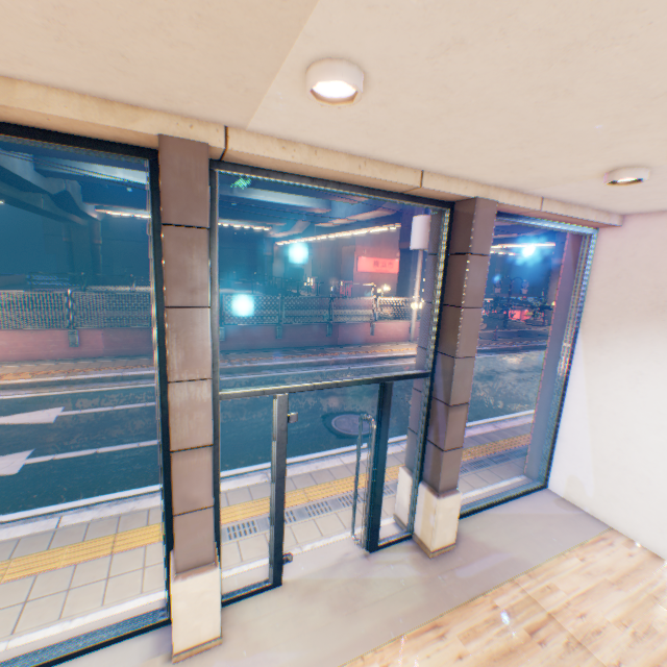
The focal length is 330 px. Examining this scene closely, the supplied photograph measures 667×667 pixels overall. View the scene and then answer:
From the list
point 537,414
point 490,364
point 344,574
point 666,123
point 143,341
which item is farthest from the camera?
point 490,364

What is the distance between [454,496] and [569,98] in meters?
4.03

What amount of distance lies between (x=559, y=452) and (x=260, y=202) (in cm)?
2352

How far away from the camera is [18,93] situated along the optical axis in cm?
189

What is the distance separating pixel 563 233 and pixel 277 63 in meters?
29.0

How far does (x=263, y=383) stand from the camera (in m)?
10.6

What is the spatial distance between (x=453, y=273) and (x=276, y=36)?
285cm

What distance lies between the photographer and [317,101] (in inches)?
69.6

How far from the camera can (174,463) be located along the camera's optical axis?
263 centimetres

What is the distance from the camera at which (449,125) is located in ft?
7.03

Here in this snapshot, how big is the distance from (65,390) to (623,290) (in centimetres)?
1238

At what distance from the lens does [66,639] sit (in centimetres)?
305

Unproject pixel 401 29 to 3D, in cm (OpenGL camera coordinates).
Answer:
(27, 120, -132)

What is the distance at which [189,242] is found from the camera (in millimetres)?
2369

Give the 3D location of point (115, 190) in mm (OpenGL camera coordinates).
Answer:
(-18700, 12273, -28562)

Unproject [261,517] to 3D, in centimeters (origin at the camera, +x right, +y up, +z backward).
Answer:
(-101, -256, -464)

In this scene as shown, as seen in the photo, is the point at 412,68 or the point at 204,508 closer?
the point at 412,68

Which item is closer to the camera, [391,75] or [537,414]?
[391,75]

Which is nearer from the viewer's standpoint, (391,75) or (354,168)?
(391,75)

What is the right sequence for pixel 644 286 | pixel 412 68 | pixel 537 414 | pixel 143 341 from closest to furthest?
pixel 412 68, pixel 644 286, pixel 537 414, pixel 143 341

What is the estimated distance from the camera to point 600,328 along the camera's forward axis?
4.89 meters

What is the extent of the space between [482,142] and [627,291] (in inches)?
150

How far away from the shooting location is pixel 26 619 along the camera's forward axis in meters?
3.19
